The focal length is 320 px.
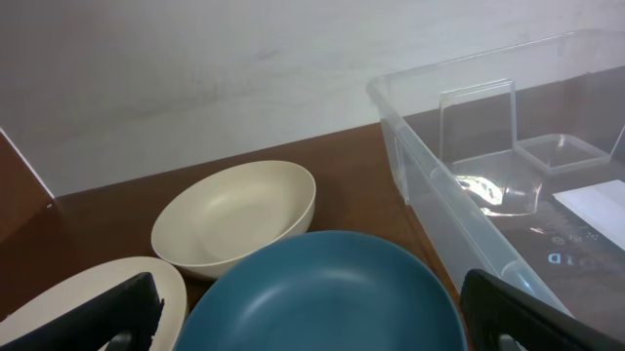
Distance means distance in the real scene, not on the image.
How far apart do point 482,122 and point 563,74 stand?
4.24 inches

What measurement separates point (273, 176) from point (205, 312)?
0.227 meters

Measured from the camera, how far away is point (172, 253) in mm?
354

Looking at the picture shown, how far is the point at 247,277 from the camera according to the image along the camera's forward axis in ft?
0.949

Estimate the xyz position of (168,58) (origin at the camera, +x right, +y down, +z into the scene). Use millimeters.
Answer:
(-251, -204, 541)

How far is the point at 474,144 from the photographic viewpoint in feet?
1.400

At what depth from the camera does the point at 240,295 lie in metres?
0.282

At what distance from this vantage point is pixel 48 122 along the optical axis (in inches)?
22.95

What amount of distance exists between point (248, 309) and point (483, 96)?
37.4 cm

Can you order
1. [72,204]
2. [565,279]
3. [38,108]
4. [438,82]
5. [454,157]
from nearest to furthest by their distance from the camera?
[565,279], [438,82], [454,157], [38,108], [72,204]

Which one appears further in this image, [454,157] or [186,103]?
[186,103]

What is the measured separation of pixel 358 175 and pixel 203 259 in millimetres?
239

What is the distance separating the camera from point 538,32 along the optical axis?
0.553 meters

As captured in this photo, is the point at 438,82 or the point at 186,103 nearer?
the point at 438,82

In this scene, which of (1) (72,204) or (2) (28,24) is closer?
(2) (28,24)

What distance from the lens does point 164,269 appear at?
0.312 metres

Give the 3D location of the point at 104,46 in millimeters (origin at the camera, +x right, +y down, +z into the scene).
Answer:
(-353, -218, 526)

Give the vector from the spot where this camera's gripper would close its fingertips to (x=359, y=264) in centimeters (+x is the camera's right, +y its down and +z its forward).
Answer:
(4.2, 4.7, 19.5)

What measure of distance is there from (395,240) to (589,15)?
1.836 feet

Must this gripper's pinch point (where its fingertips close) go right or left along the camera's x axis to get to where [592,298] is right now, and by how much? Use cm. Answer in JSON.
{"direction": "right", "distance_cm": 21.2}

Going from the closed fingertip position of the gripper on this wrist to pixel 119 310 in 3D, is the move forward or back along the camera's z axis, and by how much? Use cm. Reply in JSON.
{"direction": "back", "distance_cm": 1.9}

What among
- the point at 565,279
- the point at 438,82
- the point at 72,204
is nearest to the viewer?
the point at 565,279

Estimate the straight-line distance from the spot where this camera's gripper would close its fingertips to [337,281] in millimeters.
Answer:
211

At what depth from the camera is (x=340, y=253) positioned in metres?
0.298

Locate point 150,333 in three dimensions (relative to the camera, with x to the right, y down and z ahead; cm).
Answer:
(-4.8, 4.6, 9.2)

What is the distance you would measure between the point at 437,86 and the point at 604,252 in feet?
0.781

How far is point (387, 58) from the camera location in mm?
561
